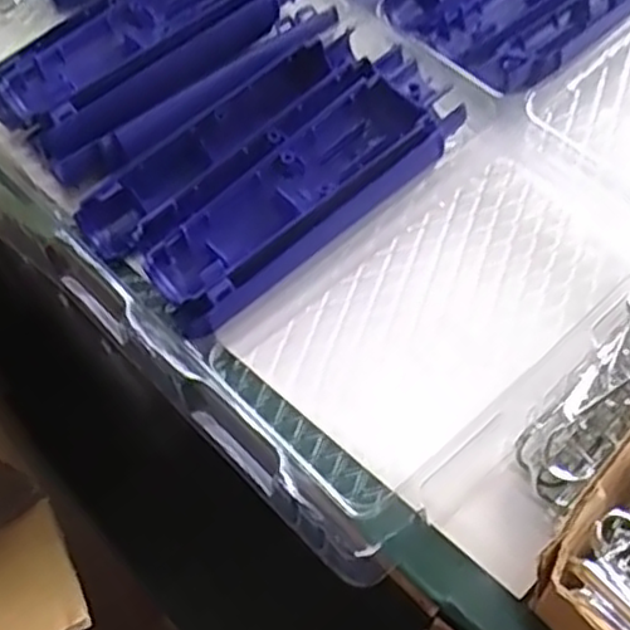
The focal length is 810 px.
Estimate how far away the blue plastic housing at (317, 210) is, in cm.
37.4
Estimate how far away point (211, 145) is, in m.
0.382
